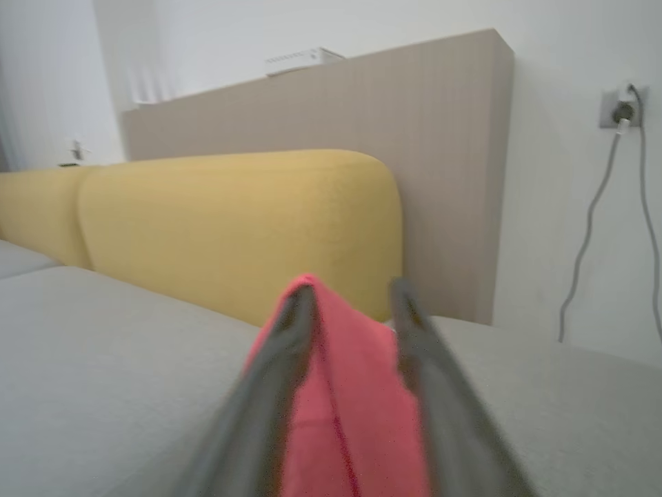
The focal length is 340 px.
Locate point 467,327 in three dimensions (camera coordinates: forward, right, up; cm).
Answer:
(59.1, 25.0, -14.4)

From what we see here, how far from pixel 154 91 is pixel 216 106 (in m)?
0.663

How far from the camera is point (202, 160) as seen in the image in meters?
0.918

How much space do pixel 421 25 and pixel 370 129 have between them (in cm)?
39.4

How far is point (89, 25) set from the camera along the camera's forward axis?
57.42 inches

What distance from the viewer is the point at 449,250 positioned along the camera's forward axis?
79.8 cm

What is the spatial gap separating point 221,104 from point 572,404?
119.6 centimetres

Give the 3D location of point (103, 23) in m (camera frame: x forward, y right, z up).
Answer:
(1.440, -0.941, 0.936)

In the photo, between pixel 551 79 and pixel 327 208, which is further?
pixel 551 79

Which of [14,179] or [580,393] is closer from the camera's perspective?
[580,393]

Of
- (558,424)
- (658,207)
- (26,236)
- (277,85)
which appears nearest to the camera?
(558,424)

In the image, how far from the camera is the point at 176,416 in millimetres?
465

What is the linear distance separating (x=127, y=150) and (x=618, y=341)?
1.967m

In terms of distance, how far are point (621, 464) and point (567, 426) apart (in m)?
0.059

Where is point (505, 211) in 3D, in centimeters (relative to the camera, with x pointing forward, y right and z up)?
(94.2, 50.5, 10.7)

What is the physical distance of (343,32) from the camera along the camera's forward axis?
1092mm

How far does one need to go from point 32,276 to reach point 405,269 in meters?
1.161

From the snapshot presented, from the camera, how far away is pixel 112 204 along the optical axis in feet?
3.568

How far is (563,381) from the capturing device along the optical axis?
42.7 centimetres

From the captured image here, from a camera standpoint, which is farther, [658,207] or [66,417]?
[658,207]

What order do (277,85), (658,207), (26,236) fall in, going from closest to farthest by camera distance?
(658,207) < (277,85) < (26,236)

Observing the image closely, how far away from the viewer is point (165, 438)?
0.437m

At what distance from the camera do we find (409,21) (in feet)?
3.187
